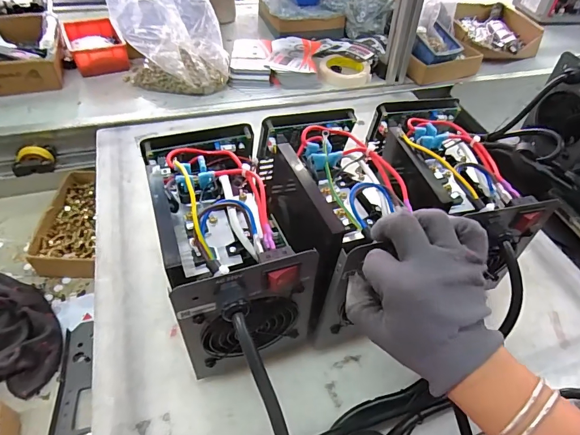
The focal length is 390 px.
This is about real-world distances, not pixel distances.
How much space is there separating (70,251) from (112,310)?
171 mm

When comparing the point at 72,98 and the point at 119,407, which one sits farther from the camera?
the point at 72,98

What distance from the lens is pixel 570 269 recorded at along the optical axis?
49.9 cm

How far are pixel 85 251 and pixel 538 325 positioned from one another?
608 mm

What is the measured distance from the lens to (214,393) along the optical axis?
391 mm

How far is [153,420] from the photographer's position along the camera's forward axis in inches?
14.78

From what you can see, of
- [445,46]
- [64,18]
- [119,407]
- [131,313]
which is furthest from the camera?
[64,18]

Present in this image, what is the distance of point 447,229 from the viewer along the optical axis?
0.28 meters

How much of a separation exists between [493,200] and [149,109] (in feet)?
1.93

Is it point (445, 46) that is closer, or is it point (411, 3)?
point (411, 3)

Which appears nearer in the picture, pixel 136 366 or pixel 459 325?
pixel 459 325

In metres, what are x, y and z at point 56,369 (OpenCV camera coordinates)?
(-0.270, 0.177, 0.482)

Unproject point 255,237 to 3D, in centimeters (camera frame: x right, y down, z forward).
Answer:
(-2.7, 1.6, 33.0)

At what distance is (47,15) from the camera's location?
32.56 inches

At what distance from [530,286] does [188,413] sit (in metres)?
0.44

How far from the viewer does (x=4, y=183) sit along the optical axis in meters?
0.65

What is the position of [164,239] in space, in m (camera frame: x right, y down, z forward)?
(-0.100, 0.018, 0.325)

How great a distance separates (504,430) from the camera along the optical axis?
0.24 meters

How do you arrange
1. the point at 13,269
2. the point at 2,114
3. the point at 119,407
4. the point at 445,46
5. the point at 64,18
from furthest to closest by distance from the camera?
the point at 64,18, the point at 445,46, the point at 2,114, the point at 13,269, the point at 119,407

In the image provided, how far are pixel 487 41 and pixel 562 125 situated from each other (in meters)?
0.44

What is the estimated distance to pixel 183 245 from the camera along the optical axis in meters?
0.35

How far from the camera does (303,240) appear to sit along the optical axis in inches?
18.54

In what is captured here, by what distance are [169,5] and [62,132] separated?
0.948 ft
